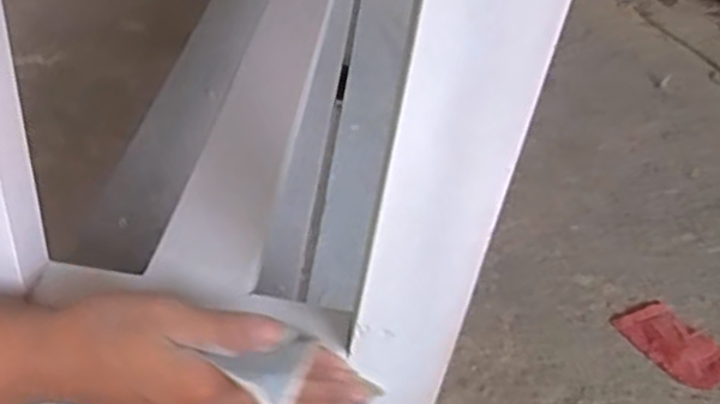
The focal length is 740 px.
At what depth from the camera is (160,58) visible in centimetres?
217.8

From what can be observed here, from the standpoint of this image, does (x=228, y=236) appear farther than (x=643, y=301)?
No

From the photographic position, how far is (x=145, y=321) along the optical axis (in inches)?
13.86

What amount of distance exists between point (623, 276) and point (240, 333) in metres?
1.21

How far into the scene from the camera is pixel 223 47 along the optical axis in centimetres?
88.1

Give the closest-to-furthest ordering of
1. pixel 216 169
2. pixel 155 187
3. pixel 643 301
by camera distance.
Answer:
pixel 216 169
pixel 155 187
pixel 643 301

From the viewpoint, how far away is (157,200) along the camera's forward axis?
671 millimetres

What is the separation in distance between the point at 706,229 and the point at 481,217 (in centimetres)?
143.4

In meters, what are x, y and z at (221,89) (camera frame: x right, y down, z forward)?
(-0.159, -0.127, 0.844)

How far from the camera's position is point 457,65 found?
301 mm

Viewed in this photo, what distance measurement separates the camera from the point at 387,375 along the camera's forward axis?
420 mm

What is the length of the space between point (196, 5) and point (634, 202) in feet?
4.78

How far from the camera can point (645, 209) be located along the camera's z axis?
1668 mm

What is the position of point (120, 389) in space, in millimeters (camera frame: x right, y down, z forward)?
(-117, 92, 348)

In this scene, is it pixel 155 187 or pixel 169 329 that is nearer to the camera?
pixel 169 329

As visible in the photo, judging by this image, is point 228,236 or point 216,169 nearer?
point 228,236

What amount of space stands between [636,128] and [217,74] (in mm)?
1392

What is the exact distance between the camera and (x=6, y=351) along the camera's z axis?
32.8 centimetres

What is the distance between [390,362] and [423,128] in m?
0.15

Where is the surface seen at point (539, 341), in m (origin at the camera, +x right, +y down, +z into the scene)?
(0.303, 0.239, 1.266)

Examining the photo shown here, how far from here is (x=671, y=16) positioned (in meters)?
2.63

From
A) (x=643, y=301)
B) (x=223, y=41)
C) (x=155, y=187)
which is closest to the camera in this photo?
(x=155, y=187)

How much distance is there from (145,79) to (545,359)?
4.624 ft
